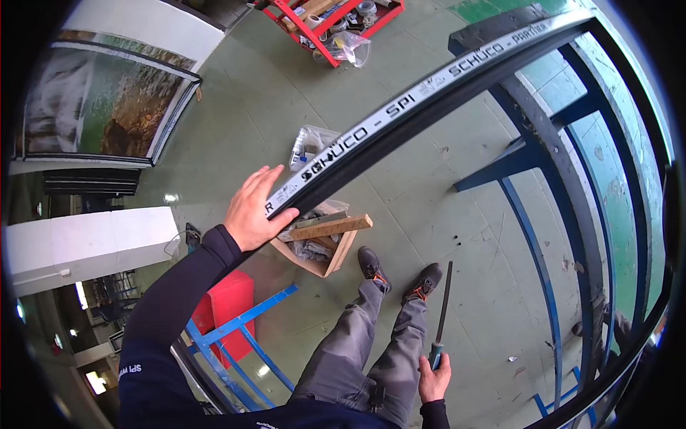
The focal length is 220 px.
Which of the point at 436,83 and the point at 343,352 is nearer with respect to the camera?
the point at 436,83

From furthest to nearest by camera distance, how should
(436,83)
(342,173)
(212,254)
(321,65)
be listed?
(321,65), (342,173), (212,254), (436,83)

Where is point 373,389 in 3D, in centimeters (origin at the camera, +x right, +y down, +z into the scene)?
(7.9, 46.7, 45.6)

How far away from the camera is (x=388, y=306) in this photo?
120.8 cm

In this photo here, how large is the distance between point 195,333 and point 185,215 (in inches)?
62.90

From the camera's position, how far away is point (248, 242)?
0.321 metres

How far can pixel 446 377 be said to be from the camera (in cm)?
35.3

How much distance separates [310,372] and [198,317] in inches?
68.66

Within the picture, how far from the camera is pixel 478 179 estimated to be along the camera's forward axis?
642 mm

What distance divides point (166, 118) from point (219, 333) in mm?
2681

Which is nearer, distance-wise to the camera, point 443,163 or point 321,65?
point 443,163

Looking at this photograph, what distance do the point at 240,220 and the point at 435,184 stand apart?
987 millimetres

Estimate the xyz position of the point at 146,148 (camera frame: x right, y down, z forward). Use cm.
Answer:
(-287.7, -98.7, 209.9)

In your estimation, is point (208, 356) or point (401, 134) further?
point (208, 356)

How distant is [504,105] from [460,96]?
0.117 metres

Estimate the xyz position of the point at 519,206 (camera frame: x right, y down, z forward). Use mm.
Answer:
(491, -26, 473)

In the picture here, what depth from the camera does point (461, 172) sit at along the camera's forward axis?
0.993 metres

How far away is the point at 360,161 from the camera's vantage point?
1.096 ft

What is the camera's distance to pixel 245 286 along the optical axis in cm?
143.1

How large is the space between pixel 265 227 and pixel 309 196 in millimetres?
93

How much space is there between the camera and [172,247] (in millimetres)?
1834

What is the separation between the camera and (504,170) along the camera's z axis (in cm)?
43.9

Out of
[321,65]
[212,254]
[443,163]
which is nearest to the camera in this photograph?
[212,254]
